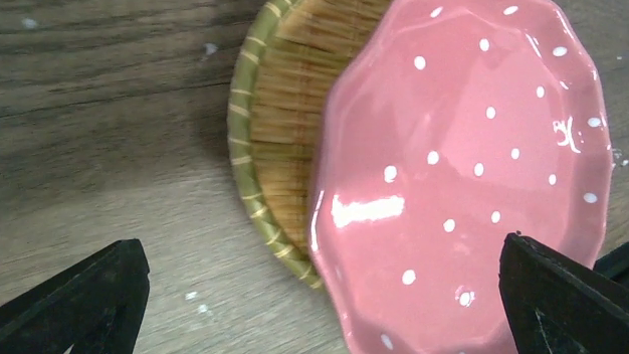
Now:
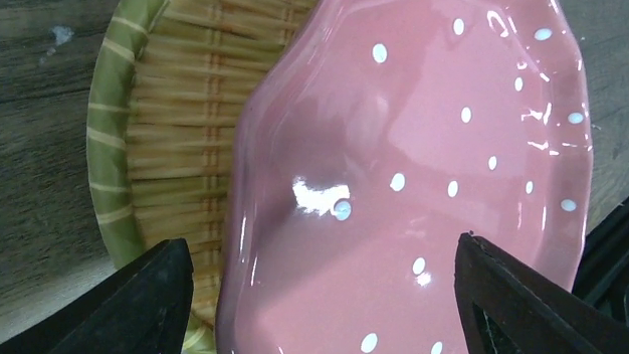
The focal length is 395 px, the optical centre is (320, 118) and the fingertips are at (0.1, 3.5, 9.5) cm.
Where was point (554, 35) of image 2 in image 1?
[569, 52]
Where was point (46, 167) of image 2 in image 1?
[198, 132]
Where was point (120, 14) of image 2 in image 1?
[252, 35]
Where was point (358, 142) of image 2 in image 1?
[404, 128]
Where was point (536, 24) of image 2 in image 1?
[552, 43]
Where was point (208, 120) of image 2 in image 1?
[299, 106]
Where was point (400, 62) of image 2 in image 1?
[436, 70]
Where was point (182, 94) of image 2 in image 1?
[283, 87]
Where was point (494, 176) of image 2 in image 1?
[517, 165]
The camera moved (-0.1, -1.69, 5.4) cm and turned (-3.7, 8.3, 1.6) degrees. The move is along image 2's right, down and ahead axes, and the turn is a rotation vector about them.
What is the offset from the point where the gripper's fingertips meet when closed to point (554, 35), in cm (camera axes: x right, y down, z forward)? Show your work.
Same point in image 1: (569, 52)
Lens distortion: small
With the camera's turn undone = (569, 52) rotated by (3.7, -8.3, -1.6) degrees = (496, 26)
Shift in x = 496 - 554 = -58 px
Pixels from centre = 496 - 320 = 176 px
Depth = (focal length * move right - pixels from centre * move ahead) / shift = (395 * (-0.1) - 176 * 5.4) / (-58) = (-39.5 - 950.4) / (-58) = -989.9 / (-58) = 17.1 cm
Right of the camera = (x - centre x) * depth / focal length = (554 - 320) * 17.1 / 395 = 10.1 cm
Down from the camera = (y - centre y) * depth / focal length = (35 - 118) * 17.1 / 395 = -3.6 cm
From the fingertips = (right, down, depth) - fingertips = (10.1, -3.6, 17.1) - (0.1, 3.5, 9.5) = (10.0, -7.1, 7.6) cm
Between the fingers? no
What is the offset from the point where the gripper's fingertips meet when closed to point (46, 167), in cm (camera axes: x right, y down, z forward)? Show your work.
Same point in image 1: (198, 132)
Lens distortion: small
With the camera's turn undone = (198, 132) rotated by (3.7, -8.3, -1.6) degrees = (132, 111)
Shift in x = 132 - 46 = 86 px
Pixels from centre = 132 - 320 = -188 px
Depth = (focal length * move right - pixels from centre * move ahead) / shift = (395 * (-0.1) - (-188) * 5.4) / 86 = (-39.5 - (-1015.2)) / 86 = 975.7 / 86 = 11.3 cm
Right of the camera = (x - centre x) * depth / focal length = (46 - 320) * 11.3 / 395 = -7.8 cm
Down from the camera = (y - centre y) * depth / focal length = (167 - 118) * 11.3 / 395 = 1.4 cm
From the fingertips = (right, down, depth) - fingertips = (-7.8, 1.4, 11.3) - (0.1, 3.5, 9.5) = (-7.9, -2.1, 1.8) cm
Between the fingers? no
